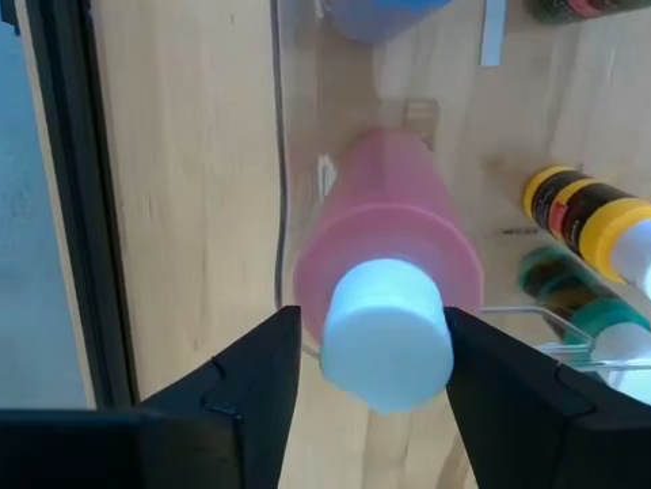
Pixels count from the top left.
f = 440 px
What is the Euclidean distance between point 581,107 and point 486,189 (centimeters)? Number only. 6.2
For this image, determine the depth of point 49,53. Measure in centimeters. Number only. 20.7
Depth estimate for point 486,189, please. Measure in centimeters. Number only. 24.3
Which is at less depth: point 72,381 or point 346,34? point 346,34
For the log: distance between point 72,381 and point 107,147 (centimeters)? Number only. 130.6
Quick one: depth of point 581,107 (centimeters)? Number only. 22.6
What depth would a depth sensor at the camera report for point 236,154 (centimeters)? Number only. 23.9
